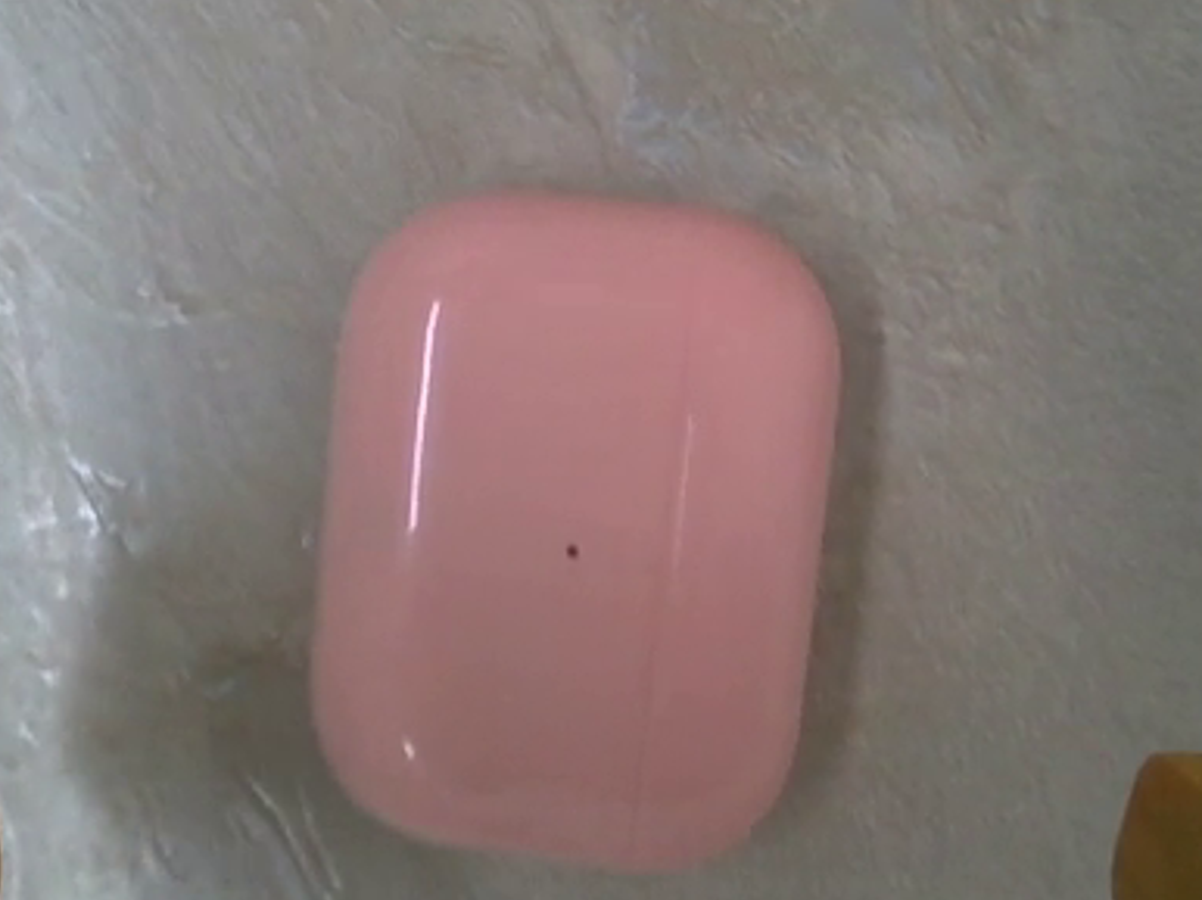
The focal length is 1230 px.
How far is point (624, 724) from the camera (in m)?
0.108
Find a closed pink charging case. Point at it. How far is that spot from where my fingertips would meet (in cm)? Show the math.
Where the fingertips would meet: at (552, 811), depth ≈ 9.4 cm
Closed pink charging case: at (577, 527), depth ≈ 10.6 cm
Forward = object depth - fingertip depth = 10.6 - 9.4 = 1.2 cm
Right of the fingertips ≈ 0.2 cm
Down from the fingertips ≈ -2.0 cm
Straight-line distance = sqrt(forward^2 + right^2 + down^2) = sqrt(1.2^2 + 0.2^2 + (-2.0)^2) = 2.3 cm
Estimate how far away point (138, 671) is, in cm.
12.5
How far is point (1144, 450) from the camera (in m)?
0.123
